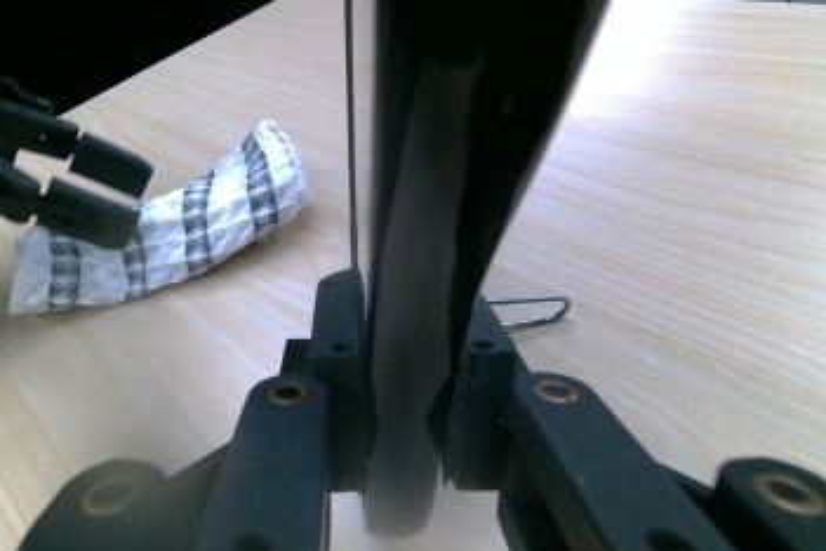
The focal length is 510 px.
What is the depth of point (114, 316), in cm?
26.2
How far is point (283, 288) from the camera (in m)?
0.251
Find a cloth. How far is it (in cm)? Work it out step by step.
Position in the image: (224, 210)
Edges: (11, 299), (300, 166)
Size in pixels = sqrt((300 - 11)^2 + (299 - 166)^2) = 318 px
True size: about 16.0 cm
Depth = focal length * true size / size in pixels = 510 * 16.0 / 318 = 25.7 cm
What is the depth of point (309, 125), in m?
0.356
